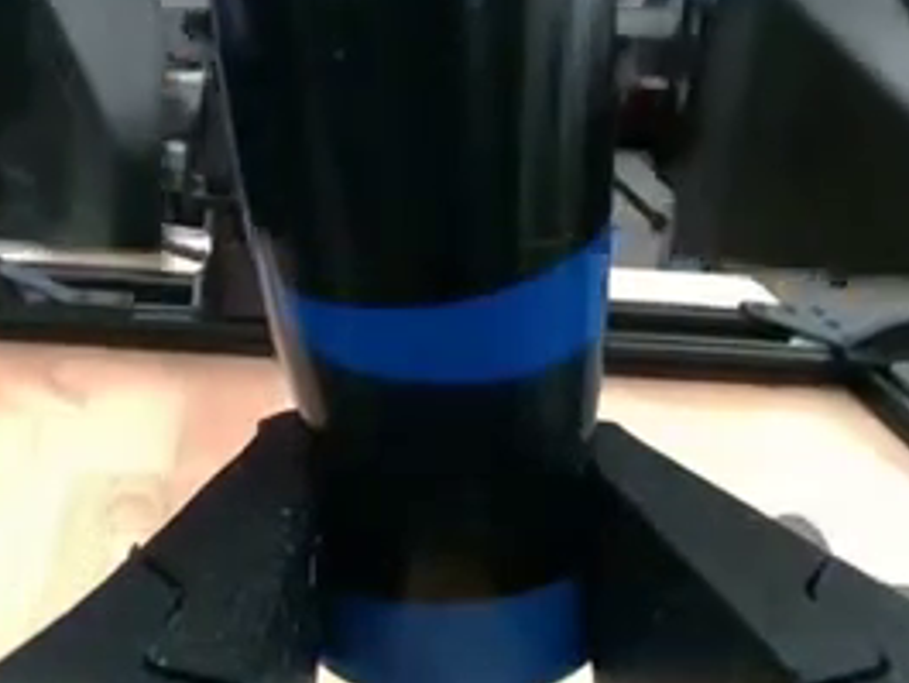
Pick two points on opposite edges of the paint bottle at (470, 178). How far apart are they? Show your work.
Actual size ≈ 3.0 cm
Endpoints: (241, 178), (608, 178)
Apparent size = 608 - 241 = 367 px
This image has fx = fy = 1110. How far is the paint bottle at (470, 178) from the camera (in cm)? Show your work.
Depth = focal length * actual size / apparent size = 1110 * 3.0 / 367 = 9.1 cm
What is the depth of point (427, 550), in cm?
9.4
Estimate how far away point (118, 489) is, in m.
0.487
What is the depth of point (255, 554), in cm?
7.5
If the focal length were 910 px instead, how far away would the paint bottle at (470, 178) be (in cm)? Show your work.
Depth = focal length * actual size / apparent size = 910 * 3.0 / 367 = 7.4 cm
